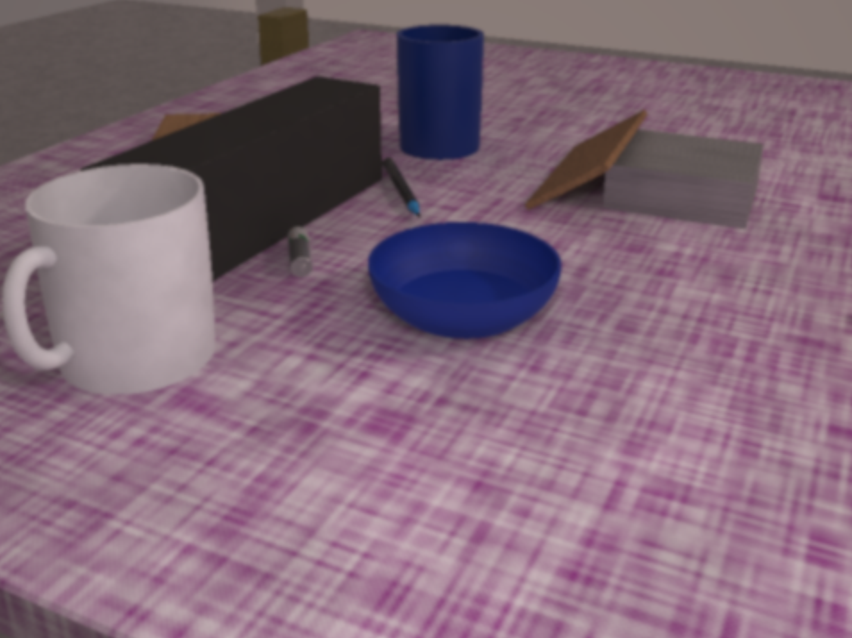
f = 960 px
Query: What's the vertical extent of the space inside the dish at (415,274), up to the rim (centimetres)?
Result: 2.7
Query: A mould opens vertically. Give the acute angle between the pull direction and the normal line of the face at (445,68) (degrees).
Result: 90
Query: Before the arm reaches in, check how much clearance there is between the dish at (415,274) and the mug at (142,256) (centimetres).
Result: 8.9
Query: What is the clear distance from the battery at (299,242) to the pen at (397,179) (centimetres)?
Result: 8.5
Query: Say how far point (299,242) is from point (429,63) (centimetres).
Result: 23.0
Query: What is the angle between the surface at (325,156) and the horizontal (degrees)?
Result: 90
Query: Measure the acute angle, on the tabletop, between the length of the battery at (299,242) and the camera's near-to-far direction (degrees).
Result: 10
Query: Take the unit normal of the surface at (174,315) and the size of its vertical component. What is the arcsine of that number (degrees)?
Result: 2
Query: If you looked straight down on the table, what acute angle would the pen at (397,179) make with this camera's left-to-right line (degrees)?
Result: 77
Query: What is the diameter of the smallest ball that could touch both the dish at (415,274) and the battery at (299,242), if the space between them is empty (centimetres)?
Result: 5.2
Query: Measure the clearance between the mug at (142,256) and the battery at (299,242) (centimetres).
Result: 7.6
